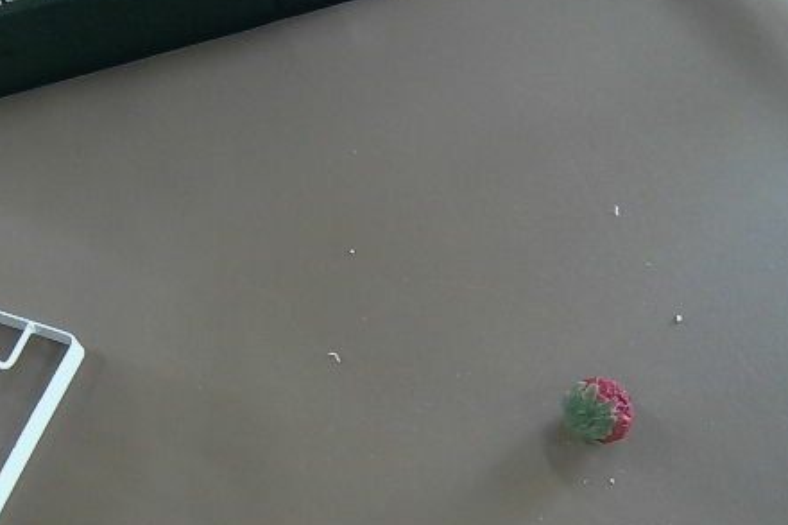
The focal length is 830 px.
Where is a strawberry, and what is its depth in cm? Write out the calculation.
Location: (597, 405)
Edges: (563, 409), (631, 409)
Size in pixels = 631 - 563 = 68 px
Actual size ≈ 3.0 cm
Distance from the camera = focal length * actual size / size in pixels = 830 * 3.0 / 68 = 36.6 cm
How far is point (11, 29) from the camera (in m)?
0.471
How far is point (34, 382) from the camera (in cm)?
42.1
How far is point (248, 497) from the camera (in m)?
0.395
